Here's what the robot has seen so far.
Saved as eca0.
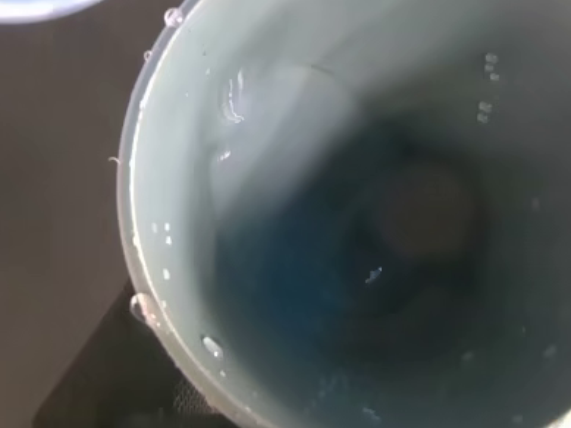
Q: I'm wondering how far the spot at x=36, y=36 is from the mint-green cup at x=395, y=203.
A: 15.2 centimetres.
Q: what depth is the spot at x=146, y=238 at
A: 6.5 centimetres.
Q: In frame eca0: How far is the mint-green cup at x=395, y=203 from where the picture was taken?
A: 14.3 centimetres.
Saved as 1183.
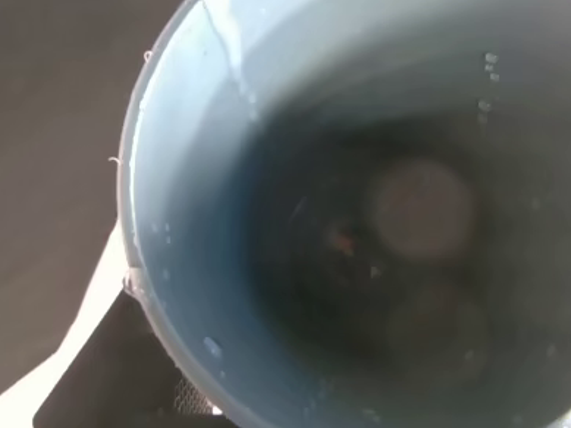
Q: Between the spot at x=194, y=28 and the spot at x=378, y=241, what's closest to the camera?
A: The spot at x=194, y=28.
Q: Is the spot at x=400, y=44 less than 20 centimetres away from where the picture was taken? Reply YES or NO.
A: YES.
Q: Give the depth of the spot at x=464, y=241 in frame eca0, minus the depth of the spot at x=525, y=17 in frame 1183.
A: 5.3 centimetres.
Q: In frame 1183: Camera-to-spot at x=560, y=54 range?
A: 8.1 centimetres.
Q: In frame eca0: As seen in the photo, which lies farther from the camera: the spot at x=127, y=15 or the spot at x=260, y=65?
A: The spot at x=127, y=15.
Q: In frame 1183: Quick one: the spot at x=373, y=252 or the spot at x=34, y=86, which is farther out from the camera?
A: The spot at x=34, y=86.
